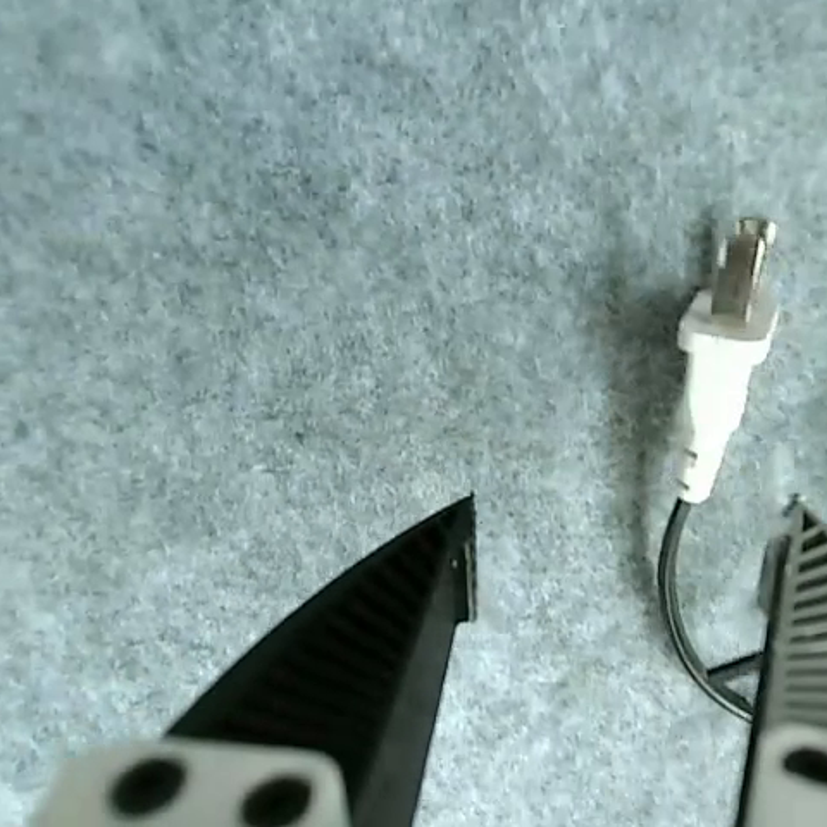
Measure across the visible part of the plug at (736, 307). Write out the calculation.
Real size: about 4.3 cm
Edge pixels: (681, 445), (770, 223)
Size in the image = sqrt((770 - 681)^2 + (445 - 223)^2) = 239 px
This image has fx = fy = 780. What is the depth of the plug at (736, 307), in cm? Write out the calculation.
Depth = focal length * real size / size in the image = 780 * 4.3 / 239 = 14.0 cm
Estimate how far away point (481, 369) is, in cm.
15.2
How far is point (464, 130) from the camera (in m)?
0.13
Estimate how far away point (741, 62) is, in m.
0.13
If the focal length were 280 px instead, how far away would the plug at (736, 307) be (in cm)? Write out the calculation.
Depth = focal length * real size / size in the image = 280 * 4.3 / 239 = 5.0 cm
